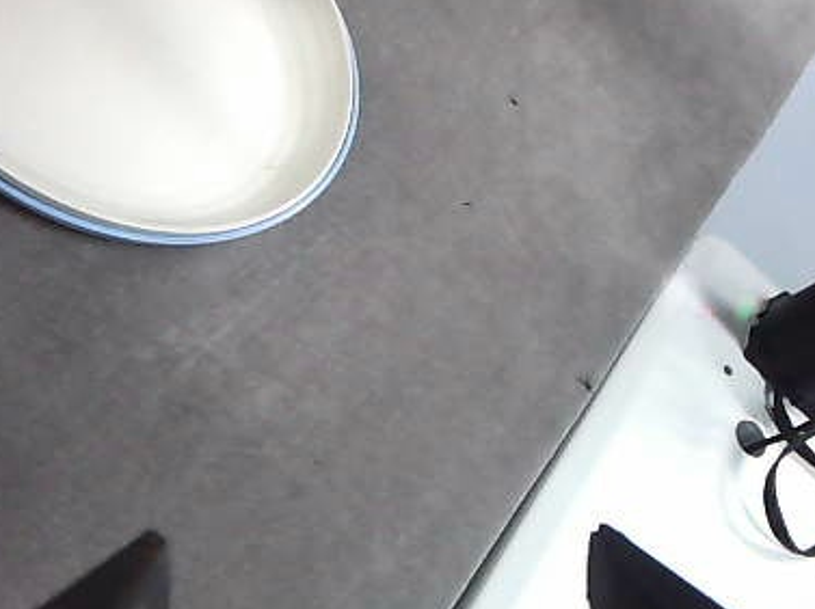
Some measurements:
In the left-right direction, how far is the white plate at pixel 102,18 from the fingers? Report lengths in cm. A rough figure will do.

12 centimeters to the left

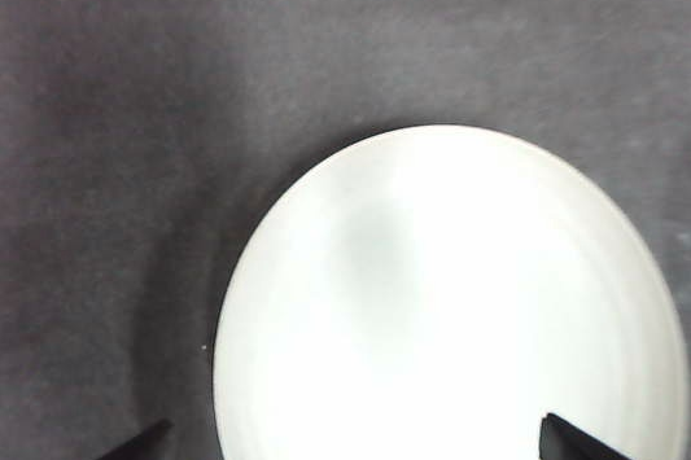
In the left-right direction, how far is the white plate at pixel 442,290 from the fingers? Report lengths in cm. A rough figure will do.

4 centimeters to the right

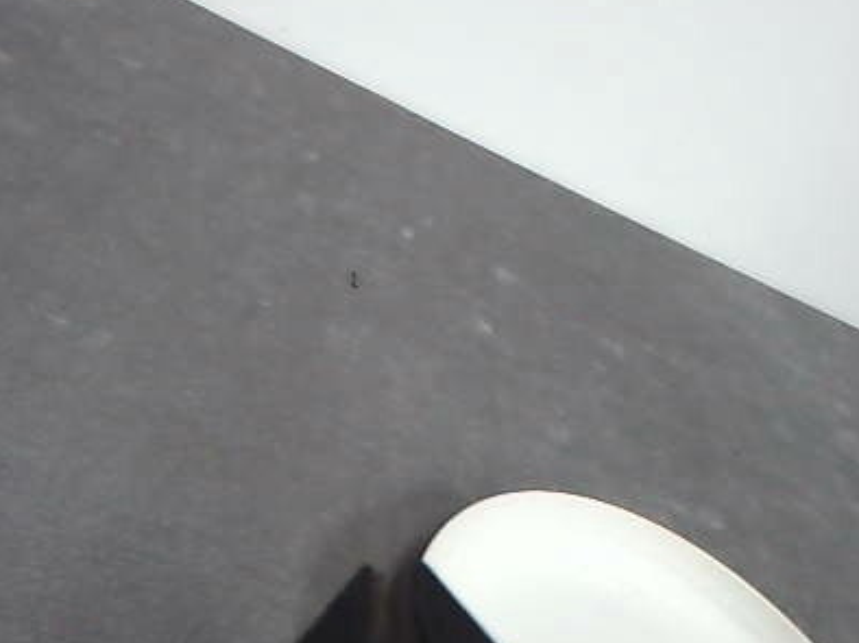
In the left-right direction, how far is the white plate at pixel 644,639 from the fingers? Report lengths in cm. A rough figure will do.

9 centimeters to the right

